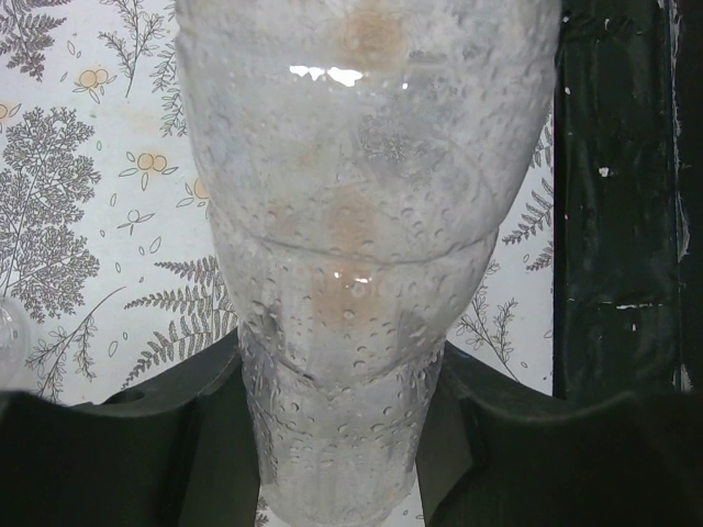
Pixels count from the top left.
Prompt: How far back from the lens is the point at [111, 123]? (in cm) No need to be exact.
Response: 24

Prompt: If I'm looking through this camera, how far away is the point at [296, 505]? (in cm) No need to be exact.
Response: 11

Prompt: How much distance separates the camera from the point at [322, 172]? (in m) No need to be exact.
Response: 0.06

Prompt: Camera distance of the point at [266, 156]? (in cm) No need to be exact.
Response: 6

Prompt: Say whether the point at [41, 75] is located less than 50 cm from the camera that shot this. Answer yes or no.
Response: Yes

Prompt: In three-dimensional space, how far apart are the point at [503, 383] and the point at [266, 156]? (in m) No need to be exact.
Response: 0.06

